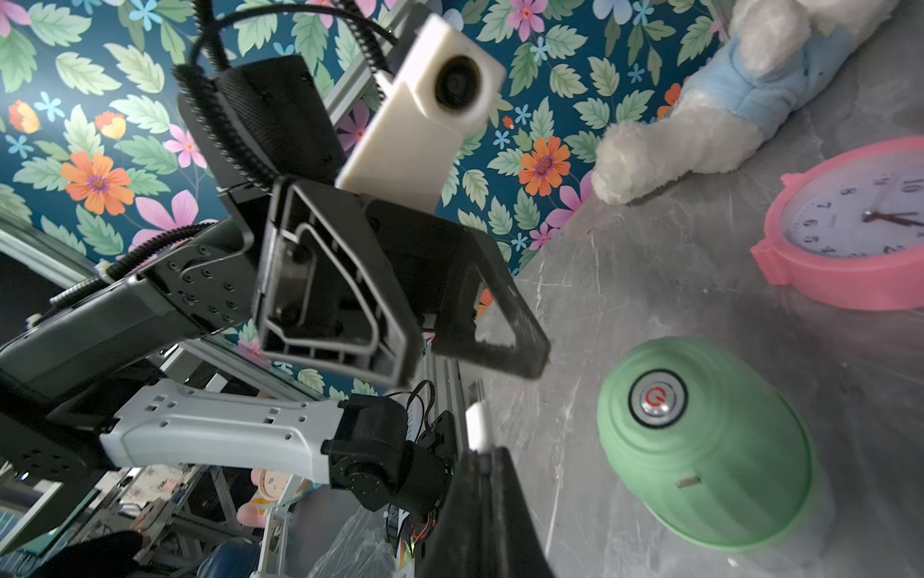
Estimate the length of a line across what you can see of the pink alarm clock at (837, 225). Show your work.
Actual size ≈ 10.6 cm
Opposite edges: (837, 156), (837, 306)
Apparent size = 306 - 156 = 150 px
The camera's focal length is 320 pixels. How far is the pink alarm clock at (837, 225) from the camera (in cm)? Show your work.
Depth = focal length * actual size / apparent size = 320 * 10.6 / 150 = 22.6 cm
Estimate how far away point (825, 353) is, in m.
0.21
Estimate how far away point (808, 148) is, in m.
0.30
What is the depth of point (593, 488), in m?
0.27
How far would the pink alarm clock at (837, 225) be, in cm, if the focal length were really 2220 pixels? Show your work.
Depth = focal length * actual size / apparent size = 2220 * 10.6 / 150 = 156.9 cm
